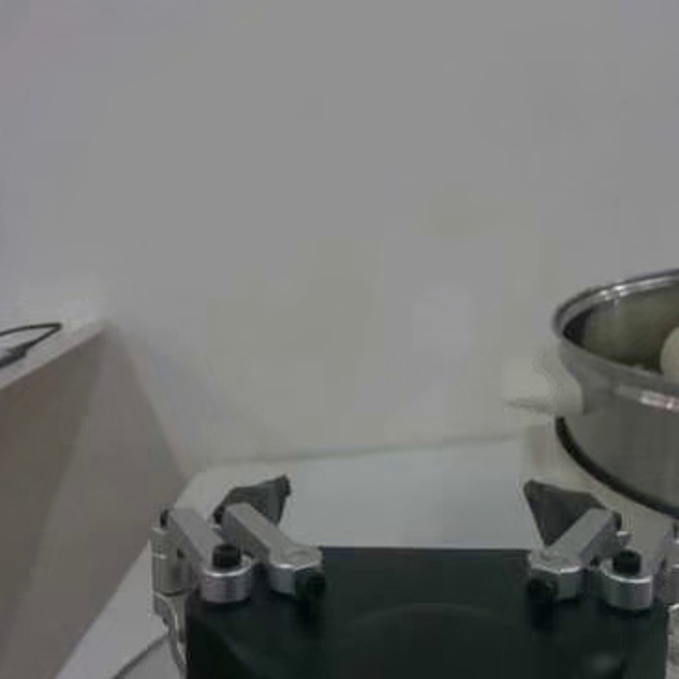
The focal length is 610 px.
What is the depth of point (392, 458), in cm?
68.7
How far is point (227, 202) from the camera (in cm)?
65.4
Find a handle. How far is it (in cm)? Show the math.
Position in the image: (541, 388)
Opposite edges: (502, 381), (576, 381)
Apparent size = 576 - 502 = 74 px
True size ≈ 4.7 cm
Depth = focal length · true size / apparent size = 610 · 4.7 / 74 = 38.7 cm
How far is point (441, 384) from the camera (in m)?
0.688
